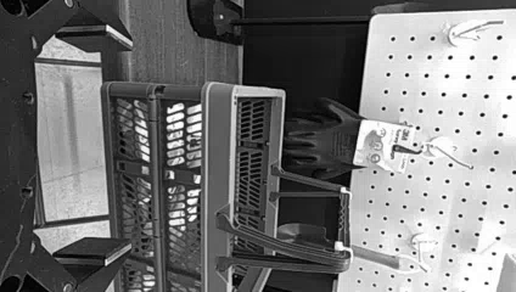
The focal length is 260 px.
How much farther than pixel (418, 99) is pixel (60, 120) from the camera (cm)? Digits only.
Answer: 43.2
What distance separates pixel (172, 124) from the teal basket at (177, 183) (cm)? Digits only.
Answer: 5.9
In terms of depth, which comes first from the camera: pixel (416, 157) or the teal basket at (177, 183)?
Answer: teal basket at (177, 183)
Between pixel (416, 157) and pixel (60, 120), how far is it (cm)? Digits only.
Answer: 103.5
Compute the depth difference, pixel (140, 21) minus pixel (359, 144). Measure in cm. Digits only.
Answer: -10.5
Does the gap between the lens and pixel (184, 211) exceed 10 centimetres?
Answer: yep
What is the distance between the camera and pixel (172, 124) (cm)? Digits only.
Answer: 26.0
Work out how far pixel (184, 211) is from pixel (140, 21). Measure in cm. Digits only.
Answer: 23.8
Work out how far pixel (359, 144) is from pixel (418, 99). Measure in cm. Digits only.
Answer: 13.3
